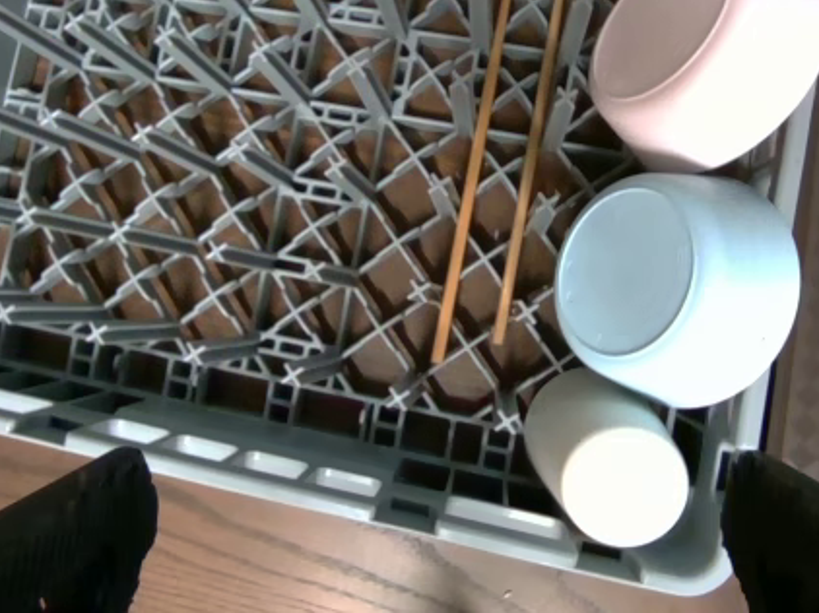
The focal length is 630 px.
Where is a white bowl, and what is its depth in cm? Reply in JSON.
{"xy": [678, 276], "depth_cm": 27.2}
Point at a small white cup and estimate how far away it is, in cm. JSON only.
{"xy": [604, 454], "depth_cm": 28.1}
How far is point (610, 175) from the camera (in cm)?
37.8
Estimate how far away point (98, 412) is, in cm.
36.1
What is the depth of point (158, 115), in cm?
42.1
